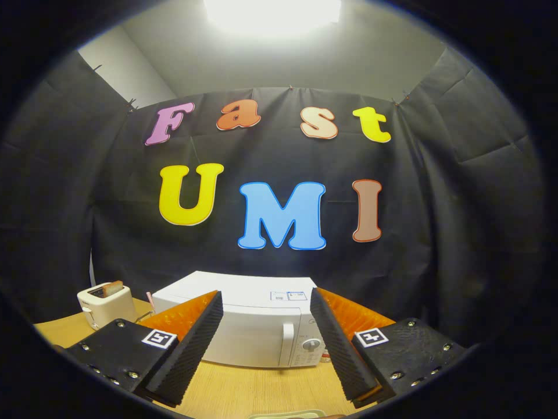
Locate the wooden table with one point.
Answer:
(246, 393)

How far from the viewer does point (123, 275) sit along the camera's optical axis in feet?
2.119

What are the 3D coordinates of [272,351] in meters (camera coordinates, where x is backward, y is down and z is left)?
(-0.307, 0.357, 0.009)

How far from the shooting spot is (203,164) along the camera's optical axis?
76.8cm

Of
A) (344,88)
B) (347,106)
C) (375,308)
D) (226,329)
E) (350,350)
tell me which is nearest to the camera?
(350,350)

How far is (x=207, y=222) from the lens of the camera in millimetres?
723

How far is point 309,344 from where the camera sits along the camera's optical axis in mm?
305

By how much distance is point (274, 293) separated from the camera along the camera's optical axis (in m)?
0.440

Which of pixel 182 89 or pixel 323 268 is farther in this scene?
pixel 182 89

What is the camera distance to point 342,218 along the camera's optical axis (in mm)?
731

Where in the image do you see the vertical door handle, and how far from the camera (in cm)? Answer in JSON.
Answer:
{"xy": [288, 343], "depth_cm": 30.4}

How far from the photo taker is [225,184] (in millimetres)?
755

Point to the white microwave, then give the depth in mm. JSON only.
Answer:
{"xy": [251, 326], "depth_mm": 313}

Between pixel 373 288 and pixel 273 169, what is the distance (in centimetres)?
72.6

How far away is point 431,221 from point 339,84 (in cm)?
194.6

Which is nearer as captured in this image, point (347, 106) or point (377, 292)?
point (377, 292)

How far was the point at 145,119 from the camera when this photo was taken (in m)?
0.819

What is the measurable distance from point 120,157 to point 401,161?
1.481 metres

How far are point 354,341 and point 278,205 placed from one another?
677 mm

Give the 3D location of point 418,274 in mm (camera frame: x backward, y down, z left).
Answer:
(-657, 331, -656)
